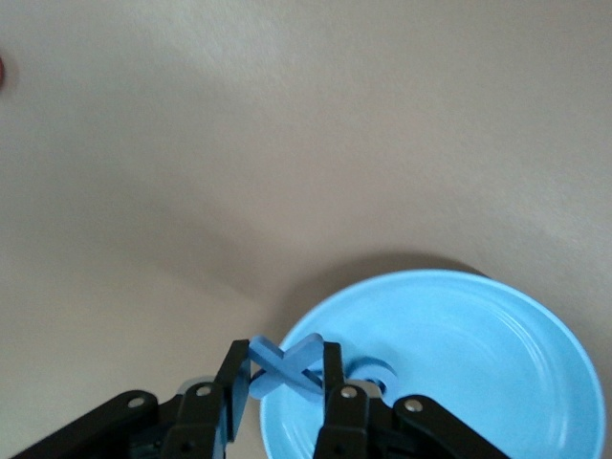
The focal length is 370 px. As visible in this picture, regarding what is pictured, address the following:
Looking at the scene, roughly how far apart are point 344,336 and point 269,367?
89 millimetres

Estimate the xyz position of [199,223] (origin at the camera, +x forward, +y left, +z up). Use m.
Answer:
(0.234, 0.069, 0.006)

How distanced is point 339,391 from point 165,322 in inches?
6.69

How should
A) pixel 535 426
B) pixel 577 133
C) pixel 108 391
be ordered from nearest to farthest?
1. pixel 577 133
2. pixel 535 426
3. pixel 108 391

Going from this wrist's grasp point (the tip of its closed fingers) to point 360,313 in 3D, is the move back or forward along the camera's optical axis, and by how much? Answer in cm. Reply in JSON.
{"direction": "forward", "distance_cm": 6.1}

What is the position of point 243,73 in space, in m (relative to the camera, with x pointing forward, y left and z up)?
(0.214, 0.038, 0.093)

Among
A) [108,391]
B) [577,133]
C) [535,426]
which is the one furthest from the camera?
[108,391]

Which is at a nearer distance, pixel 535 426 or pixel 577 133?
pixel 577 133

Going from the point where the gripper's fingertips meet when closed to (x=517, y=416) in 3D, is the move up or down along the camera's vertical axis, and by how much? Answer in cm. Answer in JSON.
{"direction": "down", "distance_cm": 5.4}

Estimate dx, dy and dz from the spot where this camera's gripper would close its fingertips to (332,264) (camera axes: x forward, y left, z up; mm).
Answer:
(67, -25, 43)

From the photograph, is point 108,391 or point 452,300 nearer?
point 452,300

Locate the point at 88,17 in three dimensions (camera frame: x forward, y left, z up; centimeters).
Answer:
(21.6, 13.0, 12.7)

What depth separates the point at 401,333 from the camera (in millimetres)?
230

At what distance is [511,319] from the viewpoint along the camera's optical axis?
0.216 m

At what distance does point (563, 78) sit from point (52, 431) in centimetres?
41.2

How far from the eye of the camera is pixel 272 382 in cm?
15.6

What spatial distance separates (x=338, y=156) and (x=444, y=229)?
0.076 metres

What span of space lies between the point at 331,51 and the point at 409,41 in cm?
4.3

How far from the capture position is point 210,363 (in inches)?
9.95

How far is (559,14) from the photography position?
19.3 centimetres

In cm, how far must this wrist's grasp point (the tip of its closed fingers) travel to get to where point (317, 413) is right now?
10.1

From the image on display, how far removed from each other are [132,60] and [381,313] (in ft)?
0.696

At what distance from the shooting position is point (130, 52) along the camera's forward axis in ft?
0.713

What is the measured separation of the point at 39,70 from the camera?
225mm

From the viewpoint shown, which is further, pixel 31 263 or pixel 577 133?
pixel 31 263

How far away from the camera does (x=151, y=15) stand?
0.696 feet

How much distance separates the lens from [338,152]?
0.217 m
